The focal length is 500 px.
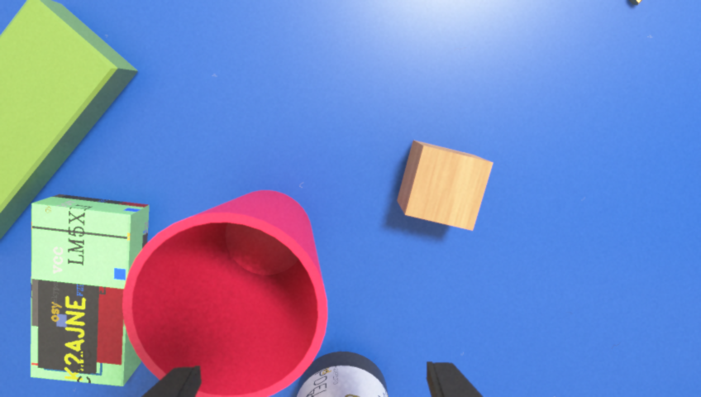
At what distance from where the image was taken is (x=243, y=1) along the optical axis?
233 millimetres

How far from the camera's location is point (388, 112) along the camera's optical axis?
244 millimetres

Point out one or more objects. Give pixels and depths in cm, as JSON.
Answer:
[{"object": "block", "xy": [49, 97], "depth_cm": 21.4}, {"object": "cup", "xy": [230, 297], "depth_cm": 22.5}, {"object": "box", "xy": [83, 287], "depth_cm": 23.2}, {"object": "cube", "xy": [443, 185], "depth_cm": 22.0}]

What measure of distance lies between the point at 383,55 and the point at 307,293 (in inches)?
4.61

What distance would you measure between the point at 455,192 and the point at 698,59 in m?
0.14

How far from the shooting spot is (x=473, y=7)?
23.5 cm

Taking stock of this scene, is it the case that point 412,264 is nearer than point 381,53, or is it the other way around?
point 381,53

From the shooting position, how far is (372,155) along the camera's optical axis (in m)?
0.25

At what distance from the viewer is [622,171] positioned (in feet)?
0.83

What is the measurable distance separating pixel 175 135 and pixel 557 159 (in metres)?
0.19

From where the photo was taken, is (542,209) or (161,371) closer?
(161,371)

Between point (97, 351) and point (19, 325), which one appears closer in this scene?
point (97, 351)

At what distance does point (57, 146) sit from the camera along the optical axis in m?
0.22

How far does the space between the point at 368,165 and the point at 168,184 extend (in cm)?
10.0

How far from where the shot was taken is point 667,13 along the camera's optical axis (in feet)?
0.78

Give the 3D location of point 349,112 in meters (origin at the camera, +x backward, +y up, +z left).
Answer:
(-0.243, 0.042, 0.001)

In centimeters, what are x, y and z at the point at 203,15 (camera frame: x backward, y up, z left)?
(-23.3, 8.5, 6.8)

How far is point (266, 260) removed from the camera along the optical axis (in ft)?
0.83
